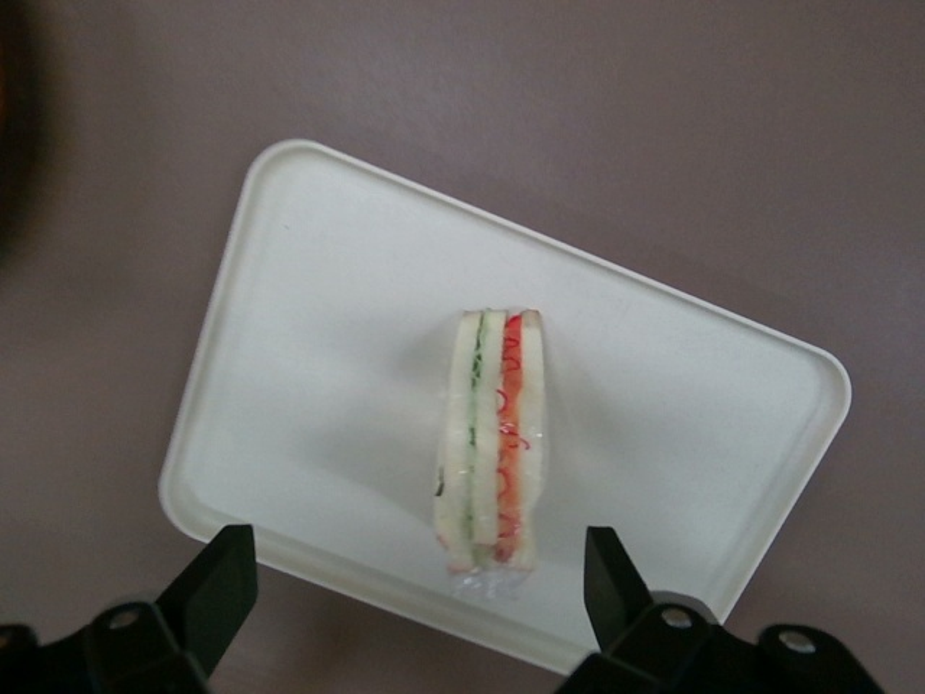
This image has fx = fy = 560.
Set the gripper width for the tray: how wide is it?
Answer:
10.6 inches
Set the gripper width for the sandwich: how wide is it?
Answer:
2.1 inches
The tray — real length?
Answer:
My estimate is 15.2 inches.
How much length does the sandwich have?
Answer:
I make the sandwich about 5.7 inches.
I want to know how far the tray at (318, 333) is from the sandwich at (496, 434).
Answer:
They're about 5.3 inches apart.
